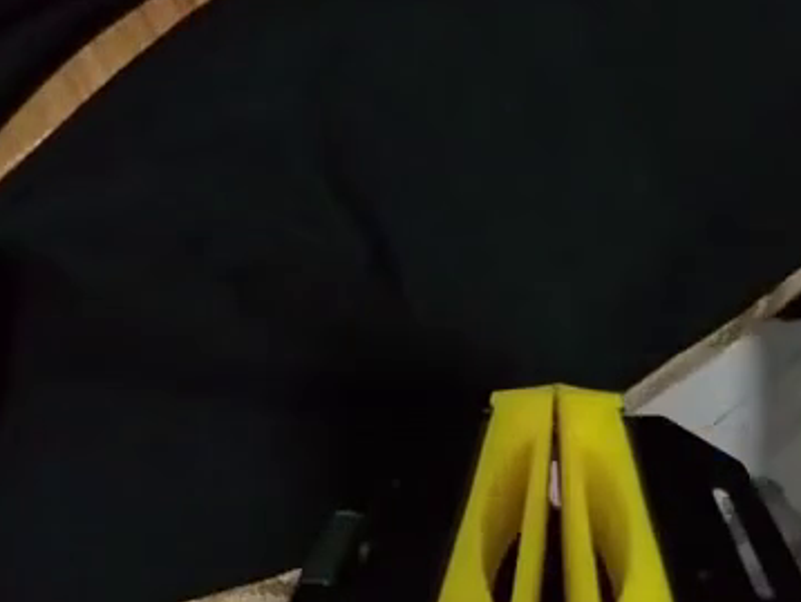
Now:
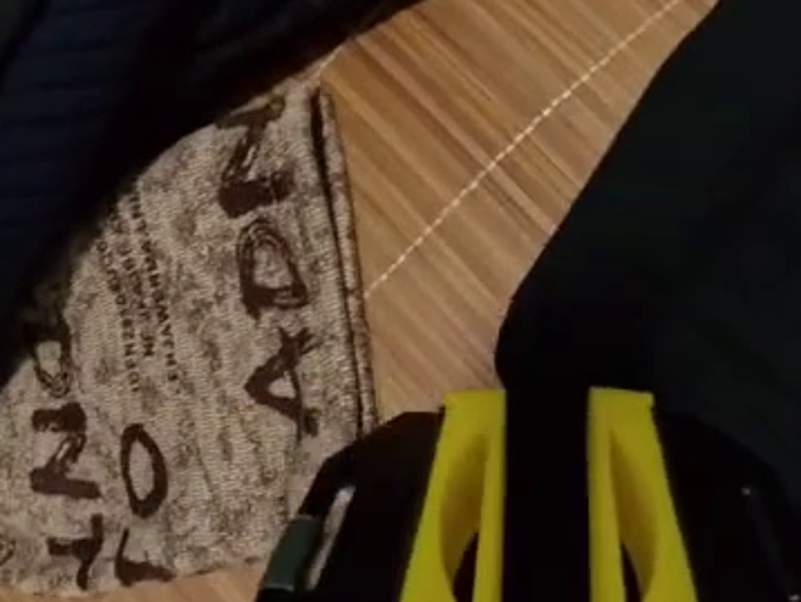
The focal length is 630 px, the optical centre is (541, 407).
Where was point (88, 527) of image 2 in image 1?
out of view
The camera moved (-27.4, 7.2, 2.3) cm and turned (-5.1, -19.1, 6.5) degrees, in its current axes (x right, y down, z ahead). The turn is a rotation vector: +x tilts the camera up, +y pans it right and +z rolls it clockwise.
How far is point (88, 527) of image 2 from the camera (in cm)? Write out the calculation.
In image 1: out of view, so can't triangulate
Depth ≈ 19.2 cm
